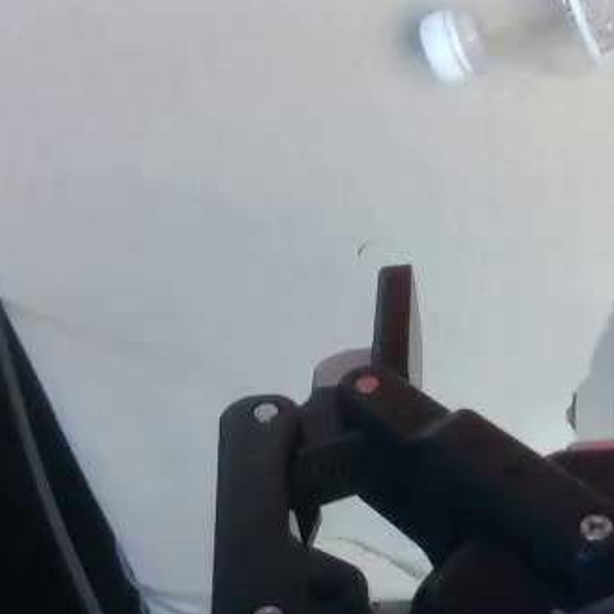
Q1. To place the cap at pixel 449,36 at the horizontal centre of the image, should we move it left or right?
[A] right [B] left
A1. B

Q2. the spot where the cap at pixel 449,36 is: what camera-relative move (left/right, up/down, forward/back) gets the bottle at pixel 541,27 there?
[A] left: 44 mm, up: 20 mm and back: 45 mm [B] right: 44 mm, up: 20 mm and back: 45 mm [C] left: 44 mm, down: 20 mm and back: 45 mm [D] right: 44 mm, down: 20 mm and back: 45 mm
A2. C

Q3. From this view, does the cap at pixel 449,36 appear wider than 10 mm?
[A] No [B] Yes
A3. B

